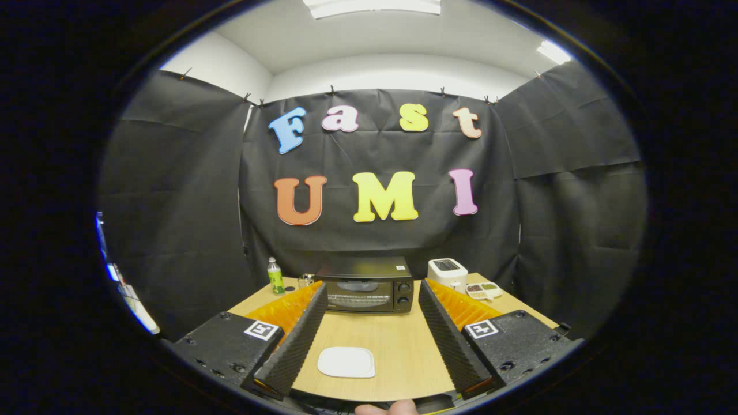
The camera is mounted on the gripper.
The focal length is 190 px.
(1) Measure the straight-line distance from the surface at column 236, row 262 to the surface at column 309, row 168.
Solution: 0.774 m
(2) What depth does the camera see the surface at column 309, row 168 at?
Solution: 1.025 m
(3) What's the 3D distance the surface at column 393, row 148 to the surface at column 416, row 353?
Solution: 1.105 m
